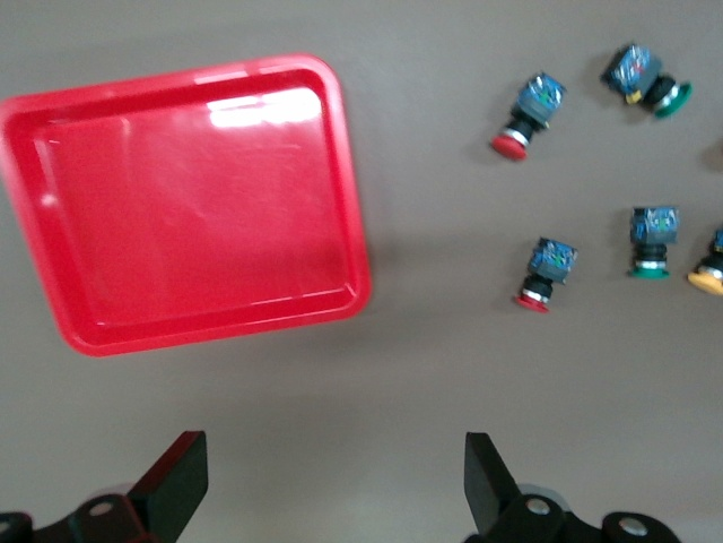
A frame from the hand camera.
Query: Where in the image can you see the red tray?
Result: (349, 226)
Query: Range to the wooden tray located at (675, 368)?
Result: I can't see the wooden tray here.
